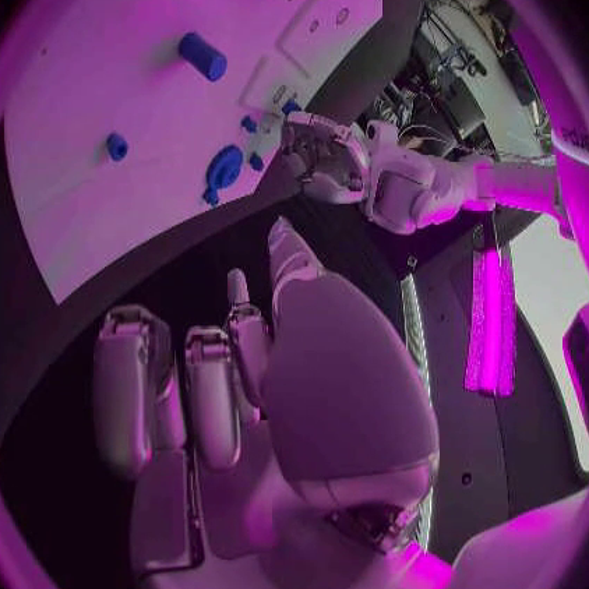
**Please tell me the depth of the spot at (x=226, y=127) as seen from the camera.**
0.189 metres

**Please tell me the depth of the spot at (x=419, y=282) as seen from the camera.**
2.176 metres

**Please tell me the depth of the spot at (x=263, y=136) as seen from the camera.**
0.266 metres

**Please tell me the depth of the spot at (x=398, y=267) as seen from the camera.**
2.352 metres

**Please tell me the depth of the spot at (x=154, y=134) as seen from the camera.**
0.114 metres

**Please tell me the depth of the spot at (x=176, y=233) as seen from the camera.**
0.270 metres

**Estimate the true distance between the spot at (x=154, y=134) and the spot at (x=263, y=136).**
0.192 metres

